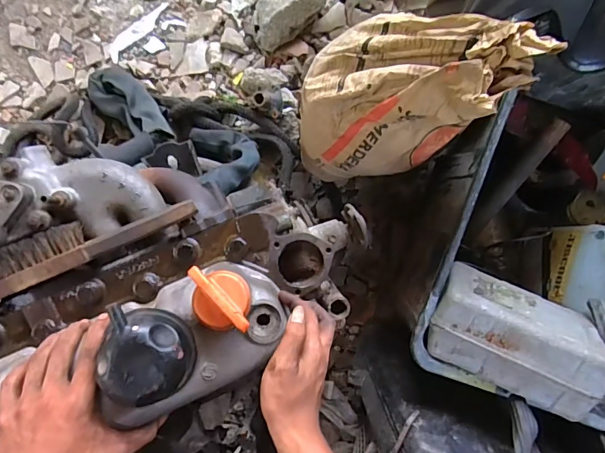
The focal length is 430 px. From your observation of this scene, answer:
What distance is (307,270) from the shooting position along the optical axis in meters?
0.512

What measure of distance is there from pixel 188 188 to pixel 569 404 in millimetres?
619

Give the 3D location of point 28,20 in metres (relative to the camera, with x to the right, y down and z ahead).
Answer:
(-0.565, -0.424, 0.912)

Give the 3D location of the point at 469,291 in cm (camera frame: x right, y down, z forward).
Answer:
(26.5, 10.3, 66.8)

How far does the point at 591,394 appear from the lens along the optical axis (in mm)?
593

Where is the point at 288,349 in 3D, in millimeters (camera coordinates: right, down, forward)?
(-13, 115, 401)

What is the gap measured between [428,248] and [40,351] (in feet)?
2.081

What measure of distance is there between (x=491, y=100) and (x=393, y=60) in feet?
0.713

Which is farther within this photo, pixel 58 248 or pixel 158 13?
pixel 158 13

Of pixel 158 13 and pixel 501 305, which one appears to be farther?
pixel 158 13

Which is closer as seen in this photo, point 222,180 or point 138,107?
point 222,180

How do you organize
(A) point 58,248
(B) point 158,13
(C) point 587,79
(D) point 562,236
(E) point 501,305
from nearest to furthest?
(A) point 58,248 < (E) point 501,305 < (C) point 587,79 < (D) point 562,236 < (B) point 158,13

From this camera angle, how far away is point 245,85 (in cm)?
95.1

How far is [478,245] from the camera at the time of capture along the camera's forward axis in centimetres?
86.4

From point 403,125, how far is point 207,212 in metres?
0.386

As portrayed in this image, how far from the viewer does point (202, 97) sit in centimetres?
93.8

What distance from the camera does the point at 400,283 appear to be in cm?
88.6

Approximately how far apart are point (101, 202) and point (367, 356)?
2.038 ft

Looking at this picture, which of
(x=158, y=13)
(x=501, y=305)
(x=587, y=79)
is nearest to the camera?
(x=501, y=305)

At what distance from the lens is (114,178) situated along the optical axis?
1.575ft

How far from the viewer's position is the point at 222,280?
39.2cm

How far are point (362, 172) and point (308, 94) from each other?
18.1 centimetres

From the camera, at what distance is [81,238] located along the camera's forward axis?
46.4 cm
